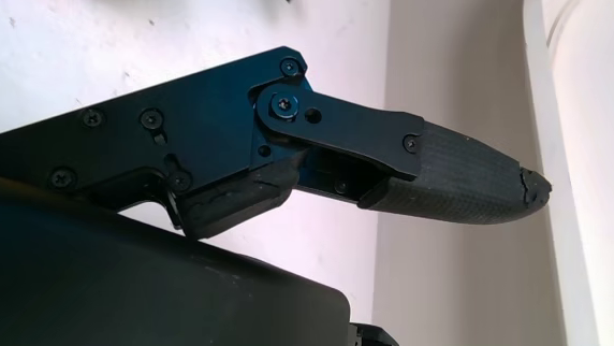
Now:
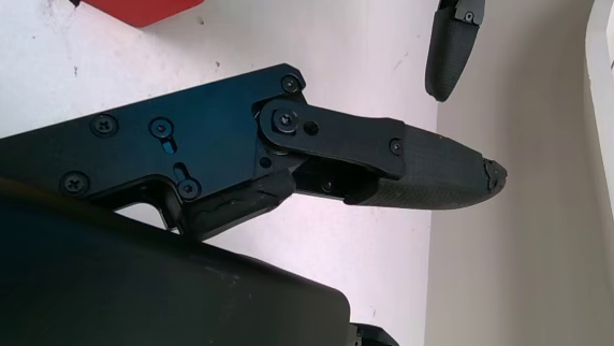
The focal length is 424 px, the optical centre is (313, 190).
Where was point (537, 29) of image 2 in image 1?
out of view
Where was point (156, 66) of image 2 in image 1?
[90, 21]
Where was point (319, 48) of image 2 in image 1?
[255, 12]
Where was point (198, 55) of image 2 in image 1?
[131, 13]
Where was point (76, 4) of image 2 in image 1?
out of view
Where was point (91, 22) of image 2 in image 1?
out of view
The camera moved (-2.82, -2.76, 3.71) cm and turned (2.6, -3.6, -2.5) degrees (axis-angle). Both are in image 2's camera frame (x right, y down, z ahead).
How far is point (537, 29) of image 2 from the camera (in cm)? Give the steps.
Match in image 1: out of view, so can't triangulate
Depth: about 96.4 cm
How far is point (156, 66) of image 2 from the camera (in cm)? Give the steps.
Match in image 1: (90, 21)
Lens distortion: small
Corrected for the turn = (90, 21) rotated by (-2.6, 3.6, 2.5) degrees = (133, 39)
Parallax in y = 39 - 66 = -27 px
Pixels from centre = 39 - 190 = -151 px
Depth = (focal length * move down - pixels from centre * move ahead) / parallax = (424 * (-2.76) - (-151) * 3.71) / (-27) = (-1170.24 - (-560.21)) / (-27) = -610.03 / (-27) = 22.6 cm
